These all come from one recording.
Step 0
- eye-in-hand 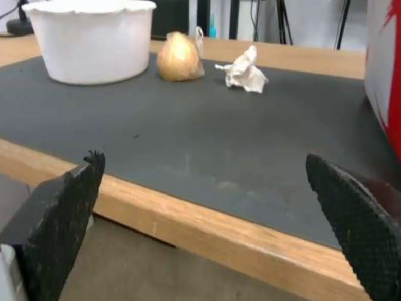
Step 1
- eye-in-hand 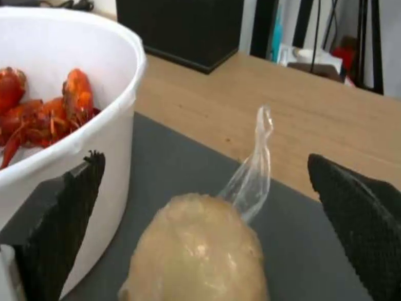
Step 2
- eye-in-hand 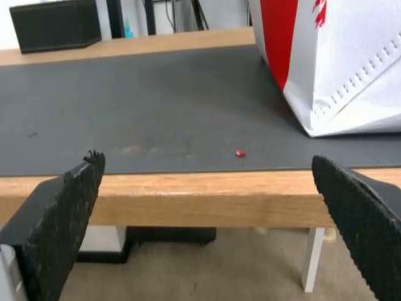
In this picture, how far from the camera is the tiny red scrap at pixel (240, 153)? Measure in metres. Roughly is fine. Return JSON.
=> {"result_m": 0.22}
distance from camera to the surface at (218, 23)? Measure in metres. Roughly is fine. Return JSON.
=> {"result_m": 2.87}
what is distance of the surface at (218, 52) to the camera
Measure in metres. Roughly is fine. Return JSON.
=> {"result_m": 0.51}
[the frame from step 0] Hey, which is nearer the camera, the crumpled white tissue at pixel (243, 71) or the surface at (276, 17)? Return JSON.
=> {"result": "crumpled white tissue at pixel (243, 71)"}
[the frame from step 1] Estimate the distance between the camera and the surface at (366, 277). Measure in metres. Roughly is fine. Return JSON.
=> {"result_m": 0.09}
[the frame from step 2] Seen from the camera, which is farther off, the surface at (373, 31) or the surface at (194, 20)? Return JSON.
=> {"result": "surface at (194, 20)"}
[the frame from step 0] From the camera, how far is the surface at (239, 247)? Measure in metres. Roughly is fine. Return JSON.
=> {"result_m": 0.19}
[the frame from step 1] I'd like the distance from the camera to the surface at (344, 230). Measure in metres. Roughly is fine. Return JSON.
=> {"result_m": 0.10}
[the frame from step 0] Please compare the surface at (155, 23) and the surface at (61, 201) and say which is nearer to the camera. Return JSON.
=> {"result": "surface at (61, 201)"}
